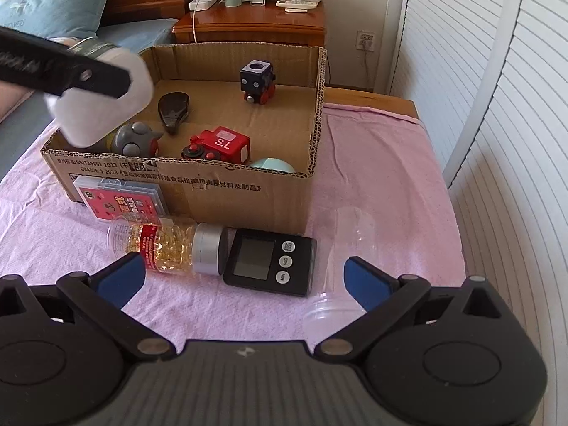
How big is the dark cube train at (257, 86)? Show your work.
Real size ≈ 5.6 cm
Edge pixels: (257, 59), (257, 104)
Apparent size = 104 - 59 = 45 px
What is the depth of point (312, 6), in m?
0.889
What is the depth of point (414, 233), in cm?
25.0
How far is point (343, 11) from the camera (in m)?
1.088
